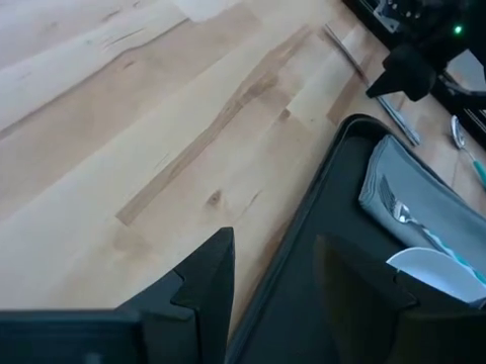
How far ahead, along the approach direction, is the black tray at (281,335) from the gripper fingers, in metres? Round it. ~0.11 metres.
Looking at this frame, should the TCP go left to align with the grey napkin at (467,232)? No.
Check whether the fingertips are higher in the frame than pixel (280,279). Yes.
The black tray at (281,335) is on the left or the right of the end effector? Right.
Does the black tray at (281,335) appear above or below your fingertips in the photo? Below.
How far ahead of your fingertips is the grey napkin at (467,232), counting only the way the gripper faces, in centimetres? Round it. ~29 centimetres.
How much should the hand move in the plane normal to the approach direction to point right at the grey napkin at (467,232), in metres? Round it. Right 0.28 metres, then down 0.15 metres.
